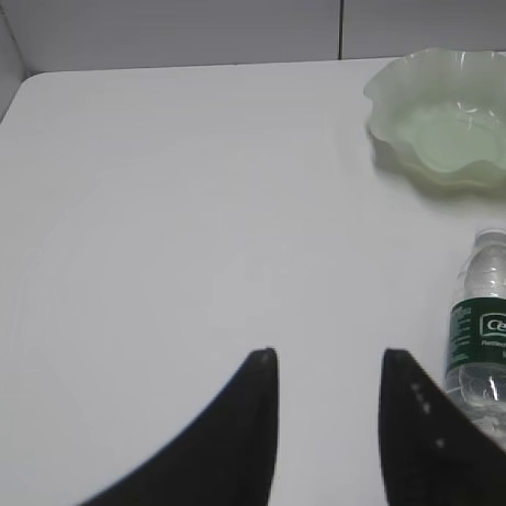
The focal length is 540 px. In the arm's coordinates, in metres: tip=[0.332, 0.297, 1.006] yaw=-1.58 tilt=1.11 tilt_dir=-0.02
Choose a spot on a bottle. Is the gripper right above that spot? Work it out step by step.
Bottle: at (494, 340)
Where the gripper would land: below the image
Gap right in the image ≈ 0.117 m
Gap up in the image ≈ 0.133 m
Image right, in the arm's axes = (cos(yaw), sin(yaw)) = (cos(-1.58), sin(-1.58)) = (-0.009, -1.000)
Image up, in the arm's axes = (-sin(yaw), cos(yaw)) = (1.000, -0.009)
Move = gap right × image right + gap up × image up = 0.117 × (-0.009, -1.000) + 0.133 × (1.000, -0.009) = (0.132, -0.118) m
New position = tip + move = (0.332, 0.297) + (0.132, -0.118) = (0.464, 0.179) m
Length of the move = √(0.132² + (-0.118)²) = 0.177 m
Lined up (within 0.02 m)? 0.177 ≥ 0.02, so no
